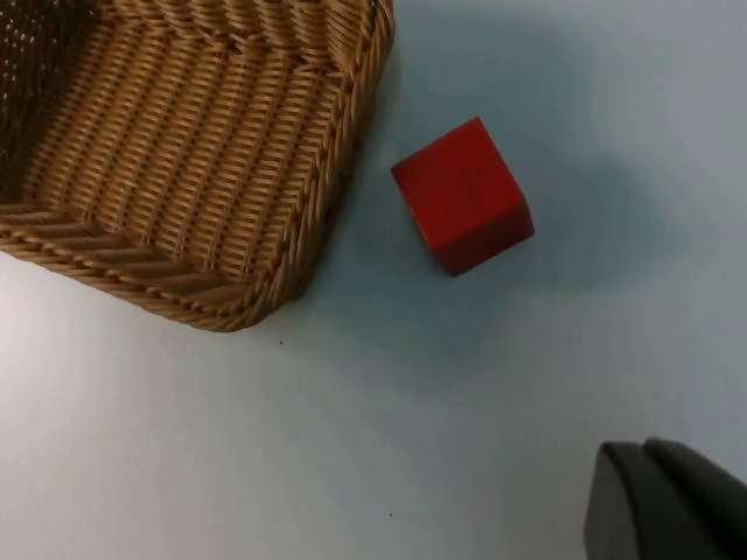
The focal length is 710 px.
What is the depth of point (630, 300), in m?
0.34
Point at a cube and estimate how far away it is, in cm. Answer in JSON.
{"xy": [463, 196], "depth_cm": 32.6}
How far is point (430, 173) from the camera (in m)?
0.34
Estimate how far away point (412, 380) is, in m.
0.37
